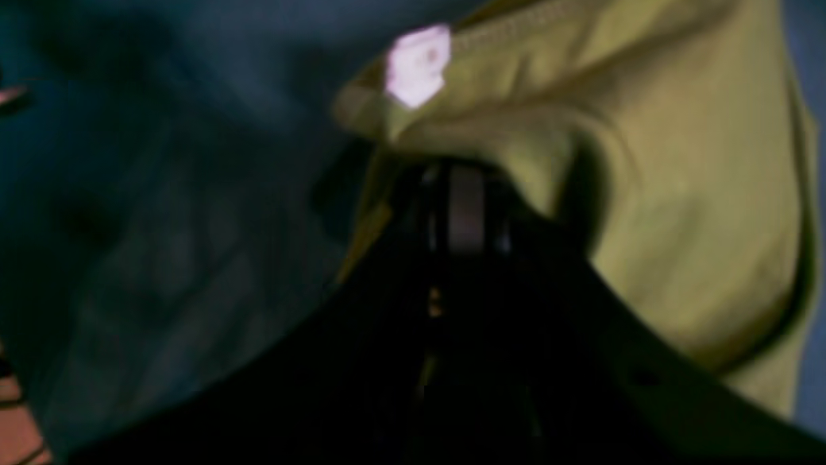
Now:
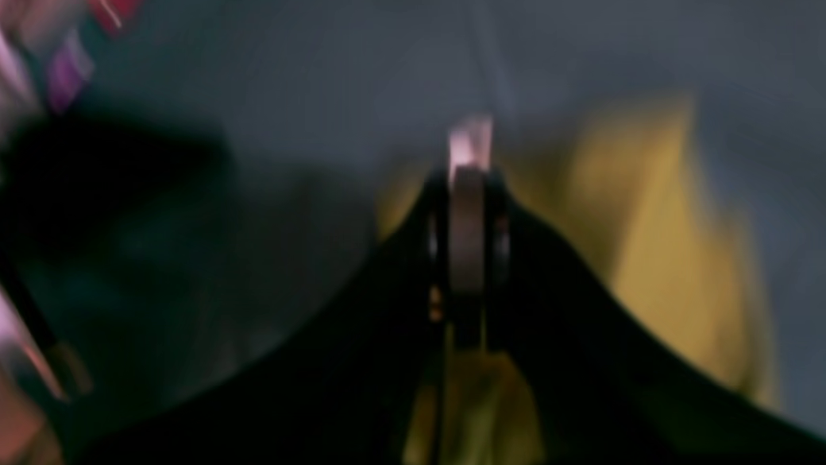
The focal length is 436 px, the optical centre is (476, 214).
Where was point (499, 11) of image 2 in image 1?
out of view
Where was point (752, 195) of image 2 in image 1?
out of view
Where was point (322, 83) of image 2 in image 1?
out of view
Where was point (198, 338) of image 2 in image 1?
[148, 171]
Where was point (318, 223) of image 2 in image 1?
[304, 54]
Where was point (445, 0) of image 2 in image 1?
out of view
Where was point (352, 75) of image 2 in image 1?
out of view
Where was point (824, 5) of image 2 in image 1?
out of view
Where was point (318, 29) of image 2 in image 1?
out of view
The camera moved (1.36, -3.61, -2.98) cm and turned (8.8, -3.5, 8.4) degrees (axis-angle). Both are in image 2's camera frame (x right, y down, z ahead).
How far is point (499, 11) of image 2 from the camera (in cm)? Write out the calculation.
Same point in image 1: out of view, so can't triangulate
Depth ≈ 25.4 cm
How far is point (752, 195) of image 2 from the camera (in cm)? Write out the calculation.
Same point in image 1: out of view, so can't triangulate
Depth ≈ 18.5 cm
